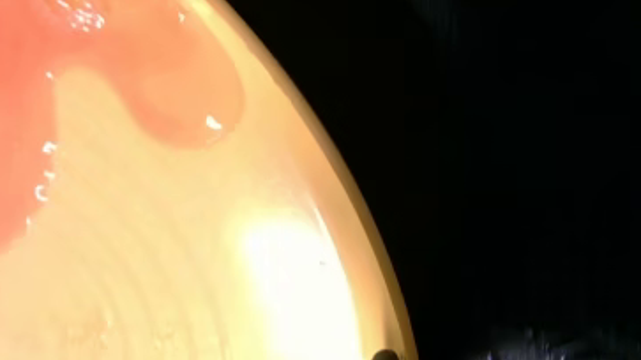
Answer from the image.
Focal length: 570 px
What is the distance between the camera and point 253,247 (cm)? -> That's 9.5 centimetres.
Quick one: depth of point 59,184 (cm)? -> Looks like 10.4 centimetres.
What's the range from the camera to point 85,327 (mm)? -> Estimated at 110 millimetres.
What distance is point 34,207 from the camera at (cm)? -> The depth is 10.7 centimetres.
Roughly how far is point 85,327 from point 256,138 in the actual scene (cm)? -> They're about 5.1 centimetres apart.
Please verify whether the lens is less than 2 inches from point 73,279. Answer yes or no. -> No
